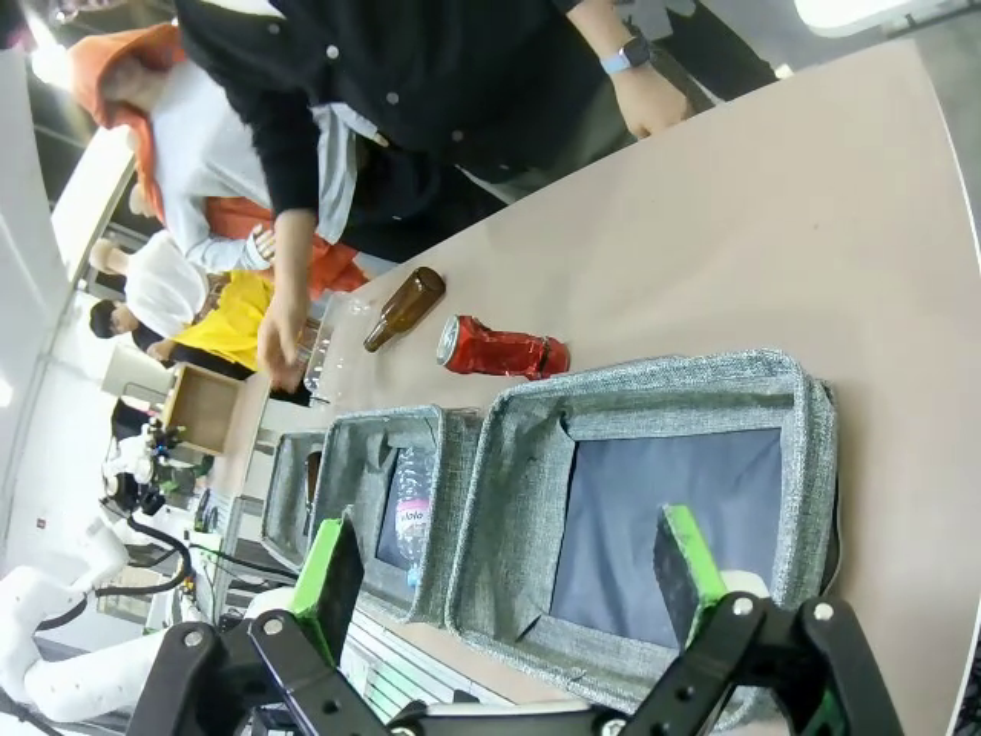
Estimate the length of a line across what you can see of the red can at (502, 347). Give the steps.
Actual span: about 13.1 cm
Endpoints: (439, 342), (567, 353)
Span in the image = sqrt((567 - 439)^2 + (353 - 342)^2) = 128 px
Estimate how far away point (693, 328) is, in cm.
44.5
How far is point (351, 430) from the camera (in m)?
0.753
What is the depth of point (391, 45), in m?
0.611
